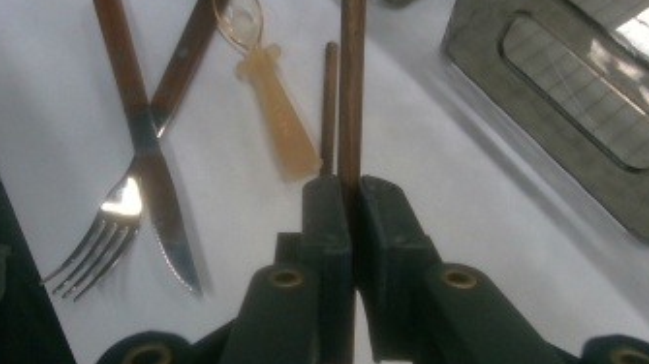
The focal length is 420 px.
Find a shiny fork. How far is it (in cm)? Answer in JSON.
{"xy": [95, 254], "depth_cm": 20.7}
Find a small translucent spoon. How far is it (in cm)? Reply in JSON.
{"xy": [239, 14], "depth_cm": 25.8}
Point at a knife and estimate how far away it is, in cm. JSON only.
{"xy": [144, 115], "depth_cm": 22.9}
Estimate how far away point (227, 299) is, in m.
0.20
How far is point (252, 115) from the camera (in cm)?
23.3
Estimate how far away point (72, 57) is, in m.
0.25
